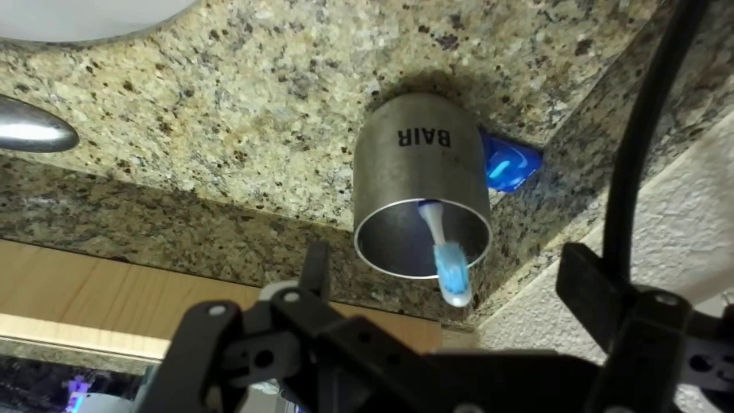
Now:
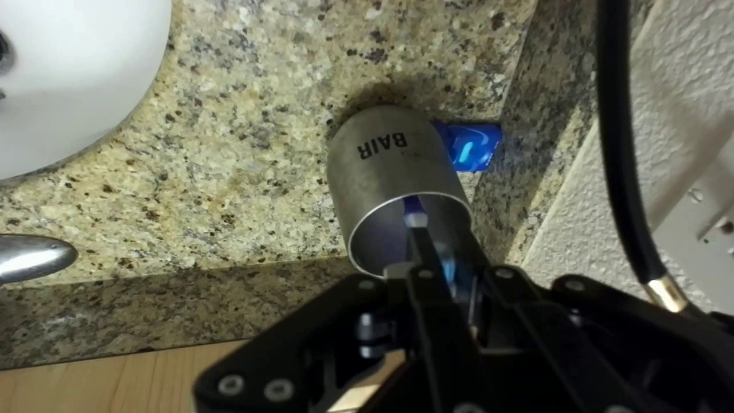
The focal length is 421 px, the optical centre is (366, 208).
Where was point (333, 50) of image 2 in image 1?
[406, 20]
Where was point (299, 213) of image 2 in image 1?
[312, 174]
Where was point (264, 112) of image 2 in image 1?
[312, 61]
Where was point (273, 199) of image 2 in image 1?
[292, 151]
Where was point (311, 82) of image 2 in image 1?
[371, 46]
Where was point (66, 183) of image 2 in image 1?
[87, 67]
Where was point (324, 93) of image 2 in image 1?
[380, 62]
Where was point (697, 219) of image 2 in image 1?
hidden
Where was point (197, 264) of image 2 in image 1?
[195, 190]
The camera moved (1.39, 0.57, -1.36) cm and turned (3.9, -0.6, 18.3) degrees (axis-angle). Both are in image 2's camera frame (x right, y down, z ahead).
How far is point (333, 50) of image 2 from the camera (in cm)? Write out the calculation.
Match in image 1: (406, 20)
Lens distortion: small
Without the rotation = (406, 20) rotated by (-3.9, 0.6, -18.3) degrees = (354, 49)
Parallax in x = 354 - 333 = 21 px
Pixels from centre = 354 - 366 = -12 px
Depth = (focal length * move right - pixels from centre * move ahead) / parallax = (421 * 1.39 - (-12) * (-1.36)) / 21 = (585.19 - 16.32) / 21 = 568.87 / 21 = 27.1 cm
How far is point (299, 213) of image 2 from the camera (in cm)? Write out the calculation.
Match in image 1: (312, 174)
Lens distortion: small
Without the rotation = (312, 174) rotated by (-3.9, 0.6, -18.3) degrees = (313, 220)
Parallax in x = 313 - 299 = 14 px
Pixels from centre = 313 - 366 = -53 px
Depth = (focal length * move right - pixels from centre * move ahead) / parallax = (421 * 1.39 - (-53) * (-1.36)) / 14 = (585.19 - 72.08) / 14 = 513.11 / 14 = 36.7 cm
